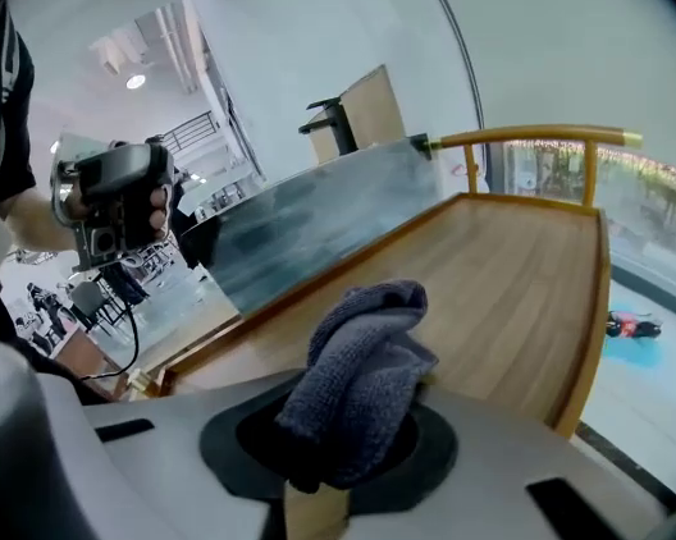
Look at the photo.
* **nearer item, the spot at pixel x=292, y=149 vs the spot at pixel x=182, y=238:** The spot at pixel x=182, y=238
* **range to the spot at pixel x=476, y=365:** 0.117 meters
* **closest between the spot at pixel x=188, y=206 and the spot at pixel x=456, y=296:** The spot at pixel x=456, y=296
* **distance camera to the spot at pixel x=281, y=288:** 0.334 meters
* **the spot at pixel x=234, y=141 camera range:** 4.349 meters
* **Euclidean distance the spot at pixel x=456, y=296 to the spot at pixel x=476, y=365:** 0.079 meters
* **est. distance the spot at pixel x=182, y=238 to the spot at pixel x=281, y=288:** 0.178 meters
